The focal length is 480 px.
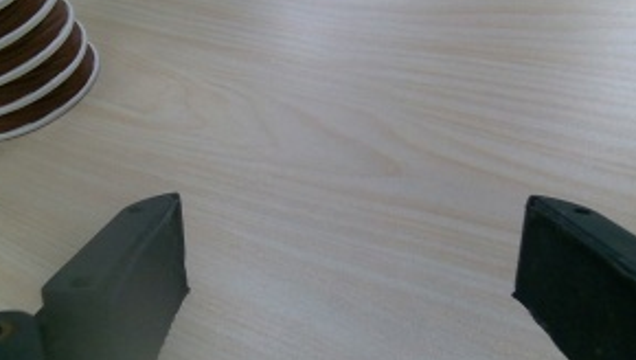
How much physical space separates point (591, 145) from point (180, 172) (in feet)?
0.56

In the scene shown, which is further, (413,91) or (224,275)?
(413,91)

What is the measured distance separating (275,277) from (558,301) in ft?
0.33

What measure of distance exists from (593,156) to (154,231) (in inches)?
6.80

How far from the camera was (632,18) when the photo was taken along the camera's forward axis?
0.24 meters

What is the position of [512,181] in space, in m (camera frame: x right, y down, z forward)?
(0.075, 0.001, 0.185)

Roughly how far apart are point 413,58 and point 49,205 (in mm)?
182

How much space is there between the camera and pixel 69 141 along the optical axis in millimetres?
228

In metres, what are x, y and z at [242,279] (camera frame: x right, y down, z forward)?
(-0.027, 0.036, 0.170)

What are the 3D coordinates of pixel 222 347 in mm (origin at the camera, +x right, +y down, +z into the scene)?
(-32, 56, 155)

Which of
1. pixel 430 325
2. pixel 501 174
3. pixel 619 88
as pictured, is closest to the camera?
pixel 430 325

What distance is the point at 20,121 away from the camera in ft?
0.76

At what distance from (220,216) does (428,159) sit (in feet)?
0.29

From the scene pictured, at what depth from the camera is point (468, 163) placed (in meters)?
0.19

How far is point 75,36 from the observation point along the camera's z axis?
0.24 m

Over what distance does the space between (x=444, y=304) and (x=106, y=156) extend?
0.530 feet

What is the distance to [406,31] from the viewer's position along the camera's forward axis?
0.25 meters

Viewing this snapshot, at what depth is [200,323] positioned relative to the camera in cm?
16.1

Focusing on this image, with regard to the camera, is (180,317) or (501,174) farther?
(501,174)

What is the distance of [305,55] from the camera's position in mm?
249

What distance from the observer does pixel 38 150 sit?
22.7 cm

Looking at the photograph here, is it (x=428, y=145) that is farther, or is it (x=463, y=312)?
(x=428, y=145)

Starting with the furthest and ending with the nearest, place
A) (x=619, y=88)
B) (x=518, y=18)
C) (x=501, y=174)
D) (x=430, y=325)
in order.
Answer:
(x=518, y=18), (x=619, y=88), (x=501, y=174), (x=430, y=325)
